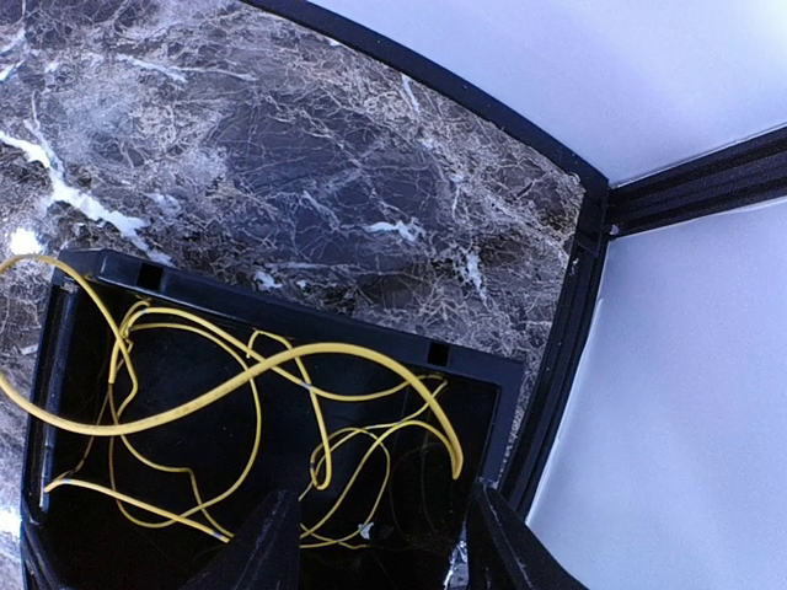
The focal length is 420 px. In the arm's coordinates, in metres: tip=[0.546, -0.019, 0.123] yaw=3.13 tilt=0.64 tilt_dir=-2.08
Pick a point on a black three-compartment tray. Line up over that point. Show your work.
Black three-compartment tray: pixel (71, 368)
Spot straight below the gripper: (311, 428)
Gap right in the image ≈ -0.101 m
Gap up in the image ≈ 0.029 m
Image right, in the arm's axes = (cos(yaw), sin(yaw)) = (cos(3.13), sin(3.13)) = (-1.000, 0.012)
Image up, in the arm's axes = (-sin(yaw), cos(yaw)) = (-0.012, -1.000)
Move = gap right × image right + gap up × image up = -0.101 × (-1.000, 0.012) + 0.029 × (-0.012, -1.000) = (0.101, -0.030) m
Goal = tip + move = (0.546, -0.019) + (0.101, -0.030) = (0.647, -0.049) m
Length of the move = √(0.101² + (-0.030)²) = 0.105 m
Already lined up (within 0.02 m)? 0.105 ≥ 0.02, so no
